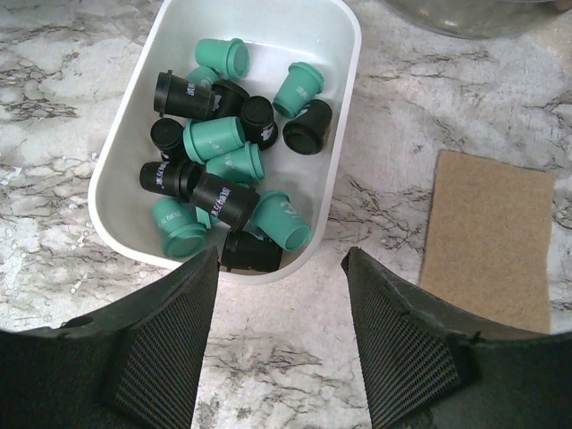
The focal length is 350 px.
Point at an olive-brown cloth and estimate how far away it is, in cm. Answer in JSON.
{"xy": [492, 212], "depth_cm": 29.9}
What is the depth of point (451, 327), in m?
0.070
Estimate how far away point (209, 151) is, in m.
0.262
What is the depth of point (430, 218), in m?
0.300
